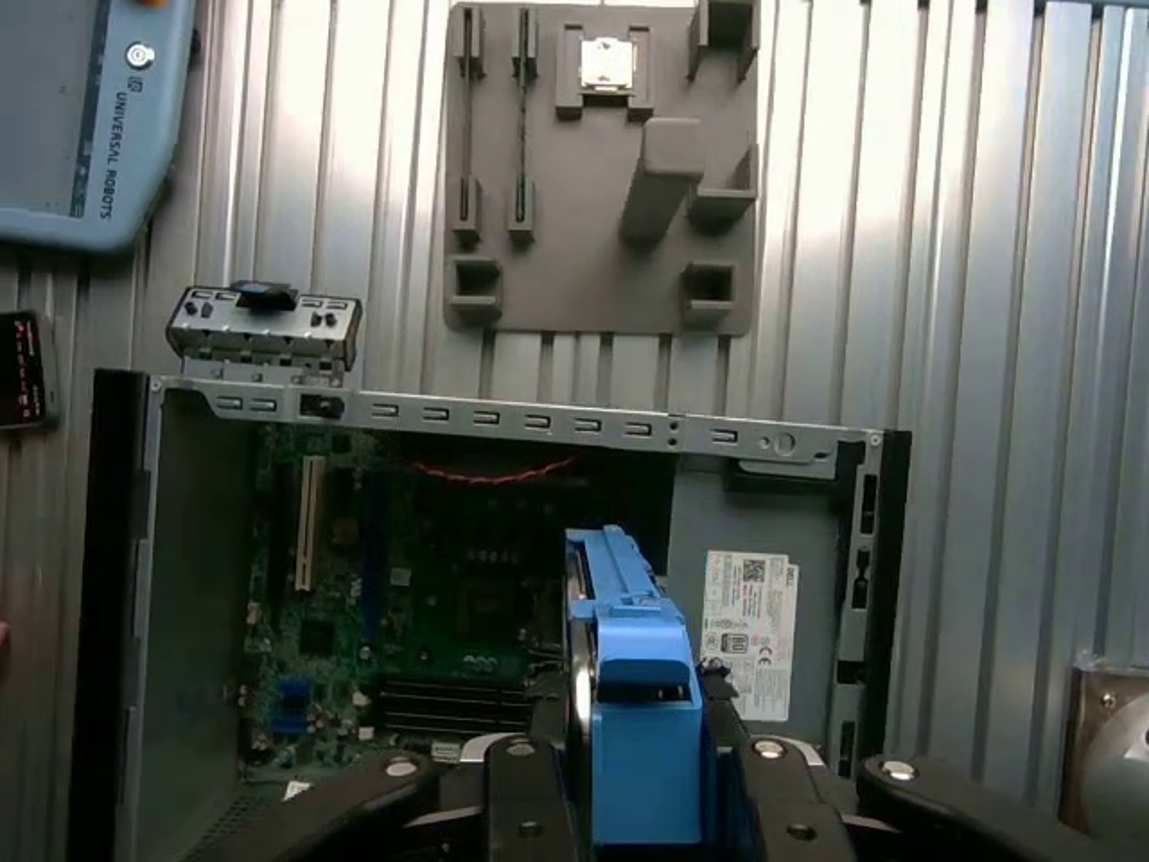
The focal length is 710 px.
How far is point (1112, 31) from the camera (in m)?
0.482
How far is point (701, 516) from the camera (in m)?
0.325
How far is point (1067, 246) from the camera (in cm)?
48.3
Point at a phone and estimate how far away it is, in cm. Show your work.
Location: (29, 404)
Edges: (29, 311), (29, 428)
Span in pixels = 428 - 311 = 117 px
True span ≈ 7.7 cm
Distance from the camera = focal length × true span / span in pixels = 710 × 7.7 / 117 = 46.7 cm
